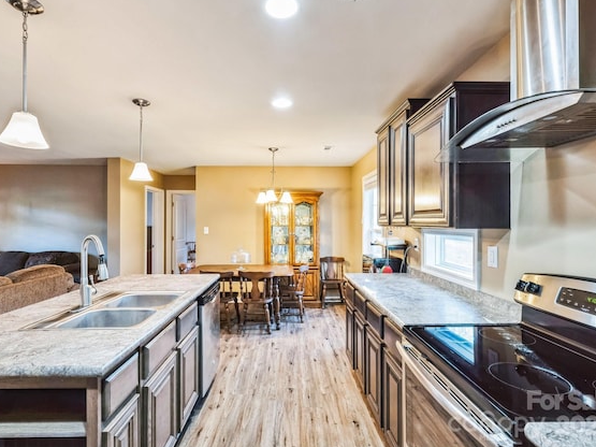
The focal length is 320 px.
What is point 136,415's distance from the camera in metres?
1.38

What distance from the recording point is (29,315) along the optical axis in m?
1.63

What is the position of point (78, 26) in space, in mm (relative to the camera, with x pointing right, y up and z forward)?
(-1179, 1061, 1714)

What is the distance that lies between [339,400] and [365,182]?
10.6 ft

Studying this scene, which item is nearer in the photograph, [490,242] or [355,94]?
[490,242]

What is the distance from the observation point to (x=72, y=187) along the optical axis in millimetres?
5840

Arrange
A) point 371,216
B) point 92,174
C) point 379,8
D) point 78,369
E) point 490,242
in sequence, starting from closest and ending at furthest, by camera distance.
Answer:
point 78,369 → point 379,8 → point 490,242 → point 371,216 → point 92,174

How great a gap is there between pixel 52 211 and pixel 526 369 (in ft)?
23.4

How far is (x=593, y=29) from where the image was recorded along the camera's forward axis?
1.00 m

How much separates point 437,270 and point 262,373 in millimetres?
1812

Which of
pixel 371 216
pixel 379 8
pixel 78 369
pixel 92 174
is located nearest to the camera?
pixel 78 369

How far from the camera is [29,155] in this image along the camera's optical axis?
5015 millimetres

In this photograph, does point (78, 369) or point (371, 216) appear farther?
point (371, 216)

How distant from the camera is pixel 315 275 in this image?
17.9ft

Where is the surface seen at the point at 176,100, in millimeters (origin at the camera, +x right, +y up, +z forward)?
(-1040, 1055, 2740)

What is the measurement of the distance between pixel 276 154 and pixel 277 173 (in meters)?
0.98

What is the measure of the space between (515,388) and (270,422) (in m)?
1.78

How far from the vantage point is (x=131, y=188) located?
553 centimetres

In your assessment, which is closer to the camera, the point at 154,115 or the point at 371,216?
the point at 154,115

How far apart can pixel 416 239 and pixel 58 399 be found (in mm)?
2783

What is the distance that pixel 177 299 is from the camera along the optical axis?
2.06m

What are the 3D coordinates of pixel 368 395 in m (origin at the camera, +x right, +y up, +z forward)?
(0.51, -1.23, 2.29)

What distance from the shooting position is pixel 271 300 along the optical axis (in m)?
4.10
